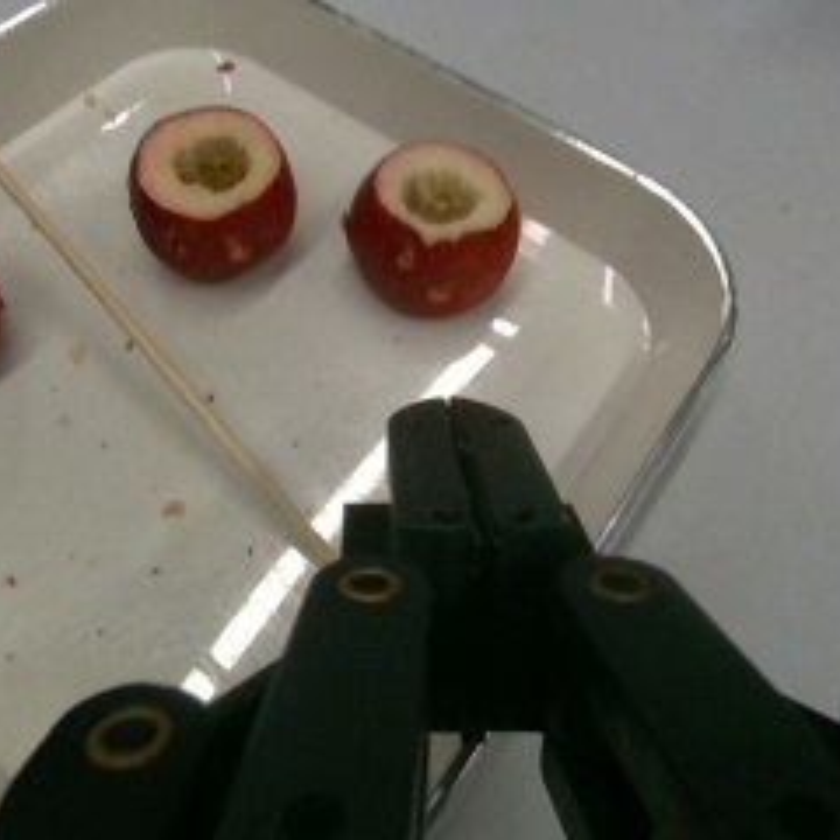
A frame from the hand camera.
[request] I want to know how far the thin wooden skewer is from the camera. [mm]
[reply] The thin wooden skewer sits about 121 mm away.
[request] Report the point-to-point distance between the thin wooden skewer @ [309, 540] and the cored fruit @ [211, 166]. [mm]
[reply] Approximately 72 mm.
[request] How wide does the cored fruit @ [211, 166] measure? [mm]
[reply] Probably around 28 mm.
